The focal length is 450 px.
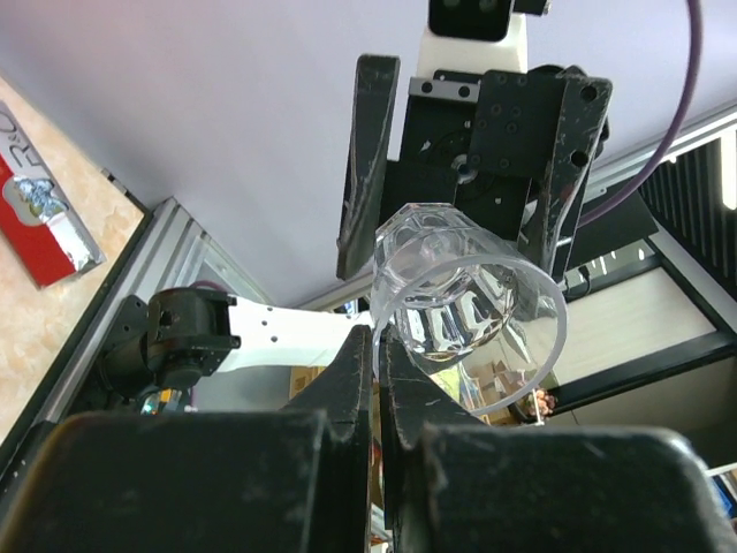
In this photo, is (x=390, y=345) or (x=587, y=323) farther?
(x=587, y=323)

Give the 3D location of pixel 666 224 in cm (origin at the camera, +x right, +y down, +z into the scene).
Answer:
(294.5, -53.7, 449.6)

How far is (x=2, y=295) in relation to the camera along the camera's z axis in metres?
0.408

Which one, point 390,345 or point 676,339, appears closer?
point 390,345

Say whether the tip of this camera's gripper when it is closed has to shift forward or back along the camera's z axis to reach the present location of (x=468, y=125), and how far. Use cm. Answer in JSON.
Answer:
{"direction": "forward", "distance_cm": 9.7}

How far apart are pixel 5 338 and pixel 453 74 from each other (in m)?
0.433

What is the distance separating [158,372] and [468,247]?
37.1cm

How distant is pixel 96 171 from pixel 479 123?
1.777 feet

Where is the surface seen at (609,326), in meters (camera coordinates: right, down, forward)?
(2.435, 0.510, 4.626)

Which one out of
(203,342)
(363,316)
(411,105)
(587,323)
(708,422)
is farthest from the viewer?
(587,323)

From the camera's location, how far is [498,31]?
23.2cm

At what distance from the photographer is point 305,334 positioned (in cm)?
48.7

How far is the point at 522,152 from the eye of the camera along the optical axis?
23.2 cm

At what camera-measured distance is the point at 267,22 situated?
0.551 meters

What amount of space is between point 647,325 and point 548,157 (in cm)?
500.0

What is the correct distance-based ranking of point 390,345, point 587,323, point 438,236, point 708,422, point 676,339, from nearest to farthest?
point 390,345 → point 438,236 → point 708,422 → point 676,339 → point 587,323

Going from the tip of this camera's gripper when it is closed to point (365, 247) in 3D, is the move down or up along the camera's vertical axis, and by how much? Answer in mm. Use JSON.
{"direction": "up", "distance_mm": 33}

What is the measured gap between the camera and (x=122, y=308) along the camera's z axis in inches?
20.31

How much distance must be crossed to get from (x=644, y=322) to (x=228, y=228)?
4787mm

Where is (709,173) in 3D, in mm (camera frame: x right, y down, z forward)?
(2641, -817, 3501)

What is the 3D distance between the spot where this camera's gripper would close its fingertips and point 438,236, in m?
0.039

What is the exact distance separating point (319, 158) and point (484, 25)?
0.470 metres

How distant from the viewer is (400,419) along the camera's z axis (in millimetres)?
73

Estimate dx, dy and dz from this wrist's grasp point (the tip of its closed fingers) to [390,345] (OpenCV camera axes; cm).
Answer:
(0.4, -0.1, -2.8)

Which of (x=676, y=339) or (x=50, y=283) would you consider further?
(x=676, y=339)

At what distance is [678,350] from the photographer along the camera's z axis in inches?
163.58

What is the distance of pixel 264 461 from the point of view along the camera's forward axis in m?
0.032
